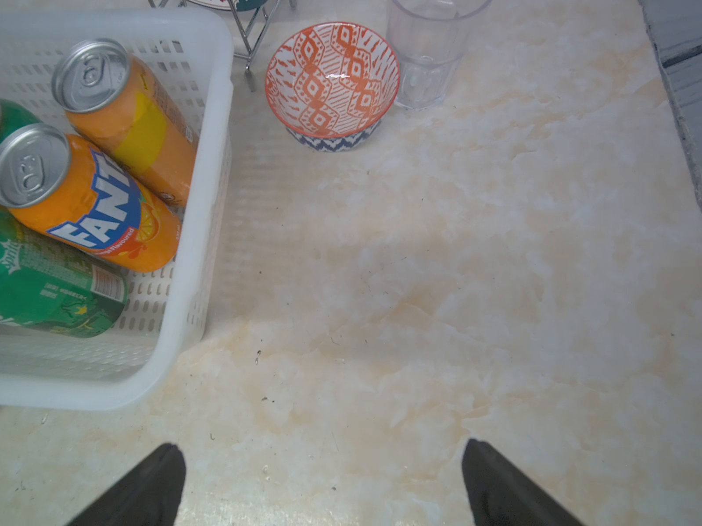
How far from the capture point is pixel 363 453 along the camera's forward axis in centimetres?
22.7

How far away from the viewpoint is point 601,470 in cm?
22.7

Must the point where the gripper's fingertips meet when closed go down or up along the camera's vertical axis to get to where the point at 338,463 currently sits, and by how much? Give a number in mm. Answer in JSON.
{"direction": "down", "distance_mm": 92}

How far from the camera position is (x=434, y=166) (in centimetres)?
29.6

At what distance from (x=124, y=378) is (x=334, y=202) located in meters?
0.21

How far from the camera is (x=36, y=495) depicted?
213 millimetres

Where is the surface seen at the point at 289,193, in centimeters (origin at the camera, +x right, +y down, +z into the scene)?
(-6.2, -6.3, 28.8)

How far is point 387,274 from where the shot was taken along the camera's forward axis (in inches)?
10.46

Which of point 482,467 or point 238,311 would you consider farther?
point 238,311

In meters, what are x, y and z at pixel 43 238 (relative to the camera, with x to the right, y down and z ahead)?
(-0.201, -0.015, 0.175)

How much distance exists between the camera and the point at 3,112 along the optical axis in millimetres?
171

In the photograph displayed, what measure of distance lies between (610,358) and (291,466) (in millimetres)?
263

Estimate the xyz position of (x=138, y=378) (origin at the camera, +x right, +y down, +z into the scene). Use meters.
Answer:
(-0.111, 0.056, 0.141)

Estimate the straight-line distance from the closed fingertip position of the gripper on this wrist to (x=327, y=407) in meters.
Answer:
0.15

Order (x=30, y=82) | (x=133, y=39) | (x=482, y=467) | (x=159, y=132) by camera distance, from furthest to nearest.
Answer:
1. (x=30, y=82)
2. (x=133, y=39)
3. (x=159, y=132)
4. (x=482, y=467)

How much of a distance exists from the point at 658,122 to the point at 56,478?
2.002ft

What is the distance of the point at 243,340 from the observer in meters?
0.25

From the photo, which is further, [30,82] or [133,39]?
[30,82]

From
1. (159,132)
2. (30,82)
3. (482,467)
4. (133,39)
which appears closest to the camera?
(482,467)

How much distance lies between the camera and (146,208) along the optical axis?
21.4 centimetres

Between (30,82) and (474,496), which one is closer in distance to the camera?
(474,496)

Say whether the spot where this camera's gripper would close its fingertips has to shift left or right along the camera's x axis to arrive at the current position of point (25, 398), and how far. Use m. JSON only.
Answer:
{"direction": "left", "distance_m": 0.167}

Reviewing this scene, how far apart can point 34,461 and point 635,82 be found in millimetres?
638

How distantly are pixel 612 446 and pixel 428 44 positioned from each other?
31.9 centimetres

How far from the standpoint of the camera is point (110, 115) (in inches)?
6.98

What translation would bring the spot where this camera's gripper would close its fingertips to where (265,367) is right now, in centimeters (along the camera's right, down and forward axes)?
(-6.6, 2.9, 15.0)

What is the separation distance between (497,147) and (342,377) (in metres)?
0.25
